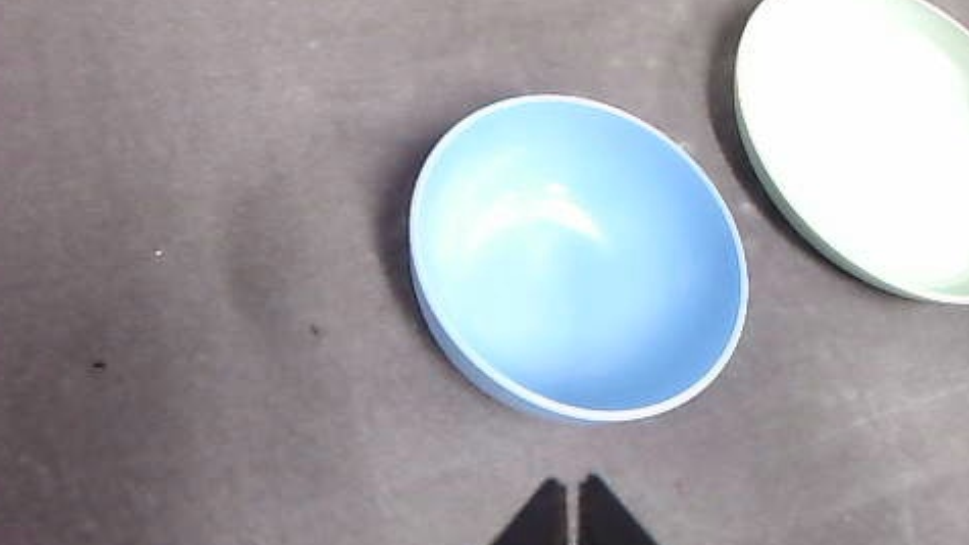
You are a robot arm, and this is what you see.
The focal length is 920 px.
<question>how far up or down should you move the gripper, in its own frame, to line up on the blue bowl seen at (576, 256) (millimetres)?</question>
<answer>It's 58 mm down in the gripper's frame.</answer>
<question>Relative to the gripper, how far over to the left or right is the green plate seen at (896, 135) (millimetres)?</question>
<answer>178 mm right, roughly.</answer>
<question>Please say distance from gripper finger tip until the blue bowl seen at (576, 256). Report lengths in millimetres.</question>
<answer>278 mm away.</answer>
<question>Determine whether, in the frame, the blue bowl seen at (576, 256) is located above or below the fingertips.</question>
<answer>In the frame, the blue bowl seen at (576, 256) is above the fingertips.</answer>
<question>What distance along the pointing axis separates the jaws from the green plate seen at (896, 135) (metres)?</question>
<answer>The green plate seen at (896, 135): 0.407 m.</answer>
